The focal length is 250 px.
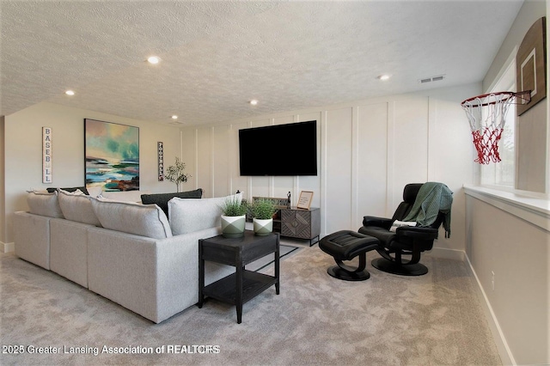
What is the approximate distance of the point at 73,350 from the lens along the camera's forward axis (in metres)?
1.70

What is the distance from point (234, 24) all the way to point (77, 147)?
426cm

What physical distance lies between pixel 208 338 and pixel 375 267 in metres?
2.27

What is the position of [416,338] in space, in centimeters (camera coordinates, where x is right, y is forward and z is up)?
(102, 183, -112)

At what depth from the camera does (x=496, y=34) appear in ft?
7.43

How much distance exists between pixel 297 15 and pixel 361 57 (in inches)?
41.6

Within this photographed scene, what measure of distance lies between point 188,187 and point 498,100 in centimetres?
602

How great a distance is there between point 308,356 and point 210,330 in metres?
0.76

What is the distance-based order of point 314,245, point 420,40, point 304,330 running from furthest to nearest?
point 314,245 → point 420,40 → point 304,330

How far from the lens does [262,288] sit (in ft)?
7.47

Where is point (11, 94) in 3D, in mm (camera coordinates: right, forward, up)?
(-2828, 2721, 946)

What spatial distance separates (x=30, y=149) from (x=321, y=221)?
198 inches

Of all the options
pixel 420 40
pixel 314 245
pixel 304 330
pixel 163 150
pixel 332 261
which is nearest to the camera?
pixel 304 330

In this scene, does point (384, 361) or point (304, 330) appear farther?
point (304, 330)

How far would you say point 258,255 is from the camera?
87.8 inches

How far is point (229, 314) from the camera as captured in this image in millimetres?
2121

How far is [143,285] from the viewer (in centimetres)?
198

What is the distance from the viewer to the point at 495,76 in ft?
8.77

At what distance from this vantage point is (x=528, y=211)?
1.27m

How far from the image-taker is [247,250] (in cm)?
207

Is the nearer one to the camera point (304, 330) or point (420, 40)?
point (304, 330)

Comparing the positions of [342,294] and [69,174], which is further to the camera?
[69,174]

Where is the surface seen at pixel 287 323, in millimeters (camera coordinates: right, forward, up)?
(98, 2002, -1110)
